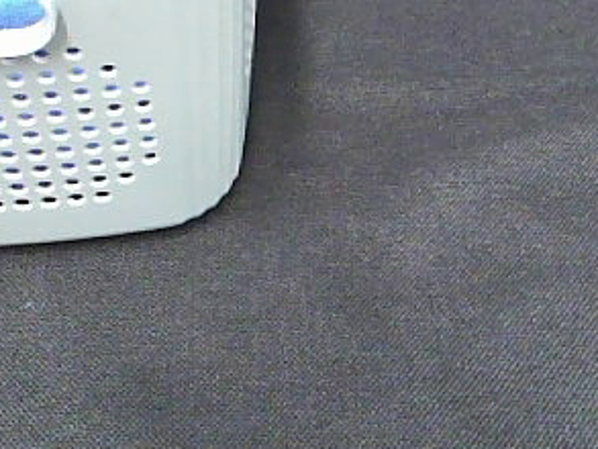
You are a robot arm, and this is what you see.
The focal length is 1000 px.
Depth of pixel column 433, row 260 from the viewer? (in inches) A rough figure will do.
roughly 17 in

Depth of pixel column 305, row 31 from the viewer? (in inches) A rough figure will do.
roughly 20 in

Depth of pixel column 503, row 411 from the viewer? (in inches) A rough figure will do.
roughly 15 in

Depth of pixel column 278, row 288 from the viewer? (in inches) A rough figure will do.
roughly 16 in

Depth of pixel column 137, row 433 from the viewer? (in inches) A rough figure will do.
roughly 15 in

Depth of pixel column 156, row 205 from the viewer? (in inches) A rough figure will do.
roughly 16 in

